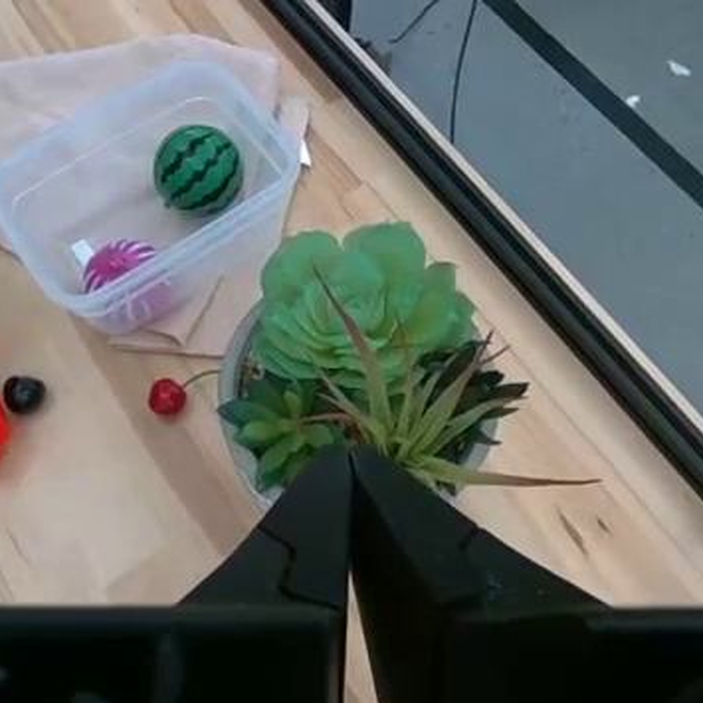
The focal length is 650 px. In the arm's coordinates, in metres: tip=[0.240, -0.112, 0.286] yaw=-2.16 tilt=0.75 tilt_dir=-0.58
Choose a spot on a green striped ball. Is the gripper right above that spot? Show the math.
Green striped ball: at (199, 171)
Going straight down, the gripper lands at: (317, 588)
Offset right in the picture ≈ -0.074 m
Offset up in the picture ≈ 0.250 m
Picture right, in the arm's axes = (cos(yaw), sin(yaw)) = (cos(-2.16), sin(-2.16)) = (-0.556, -0.831)
Picture up, in the arm's axes = (-sin(yaw), cos(yaw)) = (0.831, -0.556)
Move = offset right × picture right + offset up × picture up = -0.074 × (-0.556, -0.831) + 0.250 × (0.831, -0.556) = (0.249, -0.078) m
New position = tip + move = (0.240, -0.112) + (0.249, -0.078) = (0.489, -0.190) m
Distance to move = √(0.249² + (-0.078)²) = 0.261 m
Lined up (within 0.02 m)? 0.261 ≥ 0.02, so no
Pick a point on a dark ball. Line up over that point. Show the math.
Dark ball: at (22, 389)
Going straight down, the gripper lands at: (317, 588)
Offset right in the picture ≈ -0.183 m
Offset up in the picture ≈ 0.116 m
Picture right, in the arm's axes = (cos(yaw), sin(yaw)) = (cos(-2.16), sin(-2.16)) = (-0.556, -0.831)
Picture up, in the arm's axes = (-sin(yaw), cos(yaw)) = (0.831, -0.556)
Move = offset right × picture right + offset up × picture up = -0.183 × (-0.556, -0.831) + 0.116 × (0.831, -0.556) = (0.198, 0.088) m
New position = tip + move = (0.240, -0.112) + (0.198, 0.088) = (0.438, -0.024) m
Distance to move = √(0.198² + 0.088²) = 0.217 m
Already lined up (within 0.02 m)? 0.217 ≥ 0.02, so no
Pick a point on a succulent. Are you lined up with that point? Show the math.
Succulent: at (408, 309)
Going straight down, the gripper lands at: (317, 588)
Offset right in the picture ≈ 0.037 m
Offset up in the picture ≈ 0.103 m
Picture right, in the arm's axes = (cos(yaw), sin(yaw)) = (cos(-2.16), sin(-2.16)) = (-0.556, -0.831)
Picture up, in the arm's axes = (-sin(yaw), cos(yaw)) = (0.831, -0.556)
Move = offset right × picture right + offset up × picture up = 0.037 × (-0.556, -0.831) + 0.103 × (0.831, -0.556) = (0.065, -0.088) m
New position = tip + move = (0.240, -0.112) + (0.065, -0.088) = (0.305, -0.200) m
Distance to move = √(0.065² + (-0.088)²) = 0.109 m
Lined up (within 0.02 m)? 0.109 ≥ 0.02, so no
